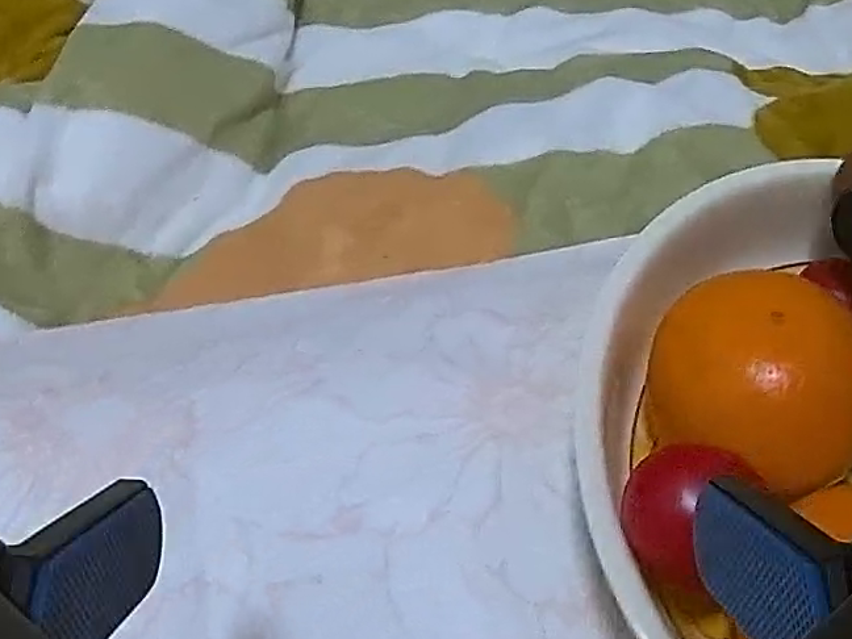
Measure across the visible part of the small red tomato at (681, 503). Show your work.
Actual size ≈ 3.0 cm
Edge pixels: (647, 573), (710, 447)
Size in pixels = √((710 - 647)² + (573 - 447)²) = 141 px
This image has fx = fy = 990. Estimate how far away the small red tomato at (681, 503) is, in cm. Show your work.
Depth = focal length · actual size / size in pixels = 990 · 3.0 / 141 = 21.1 cm
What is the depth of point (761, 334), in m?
0.22
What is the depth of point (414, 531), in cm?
23.5
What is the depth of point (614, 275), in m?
0.25
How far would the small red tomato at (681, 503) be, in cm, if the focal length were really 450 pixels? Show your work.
Depth = focal length · actual size / size in pixels = 450 · 3.0 / 141 = 9.6 cm
